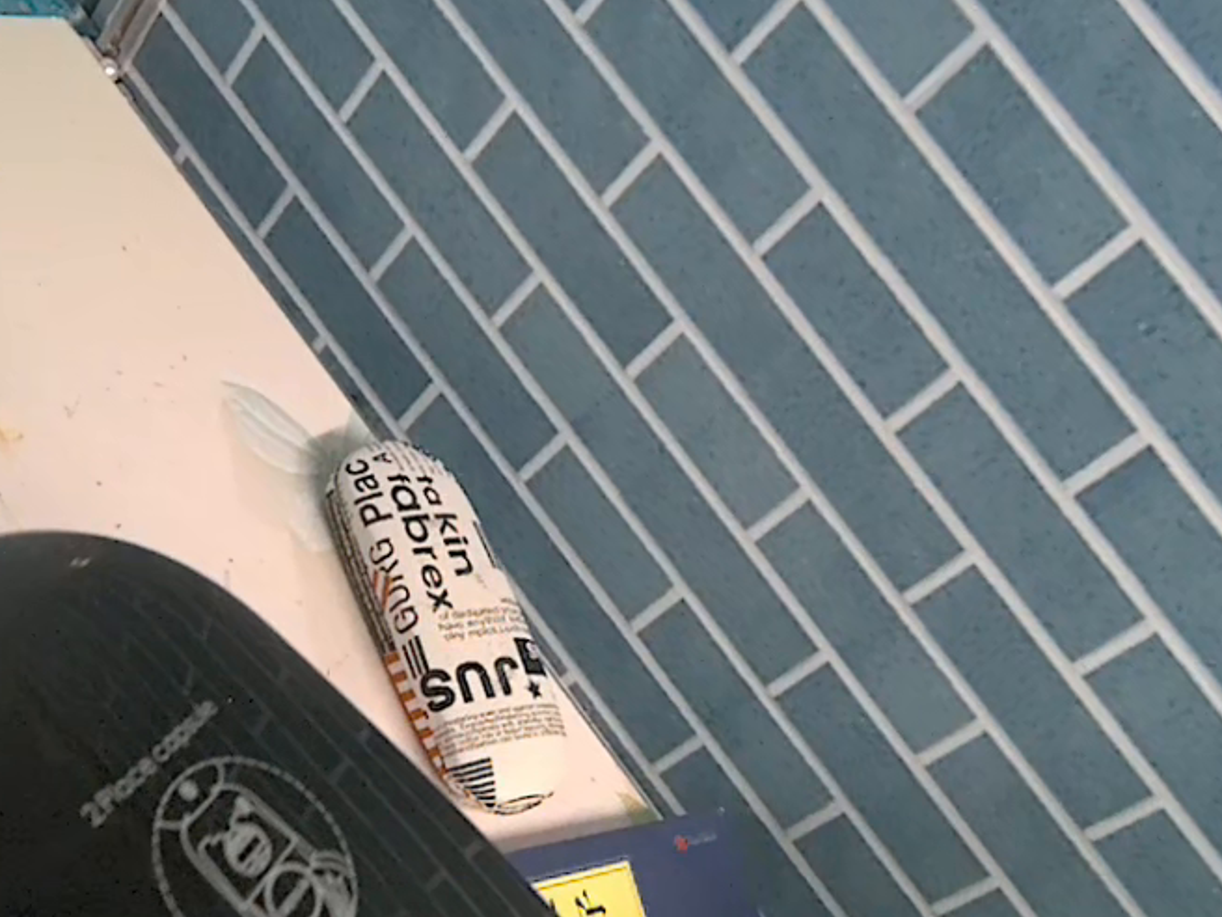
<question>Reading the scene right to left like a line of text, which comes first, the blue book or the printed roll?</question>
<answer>the blue book</answer>
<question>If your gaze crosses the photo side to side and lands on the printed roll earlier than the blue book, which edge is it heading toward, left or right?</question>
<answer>right</answer>
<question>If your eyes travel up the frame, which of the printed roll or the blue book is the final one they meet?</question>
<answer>the printed roll</answer>
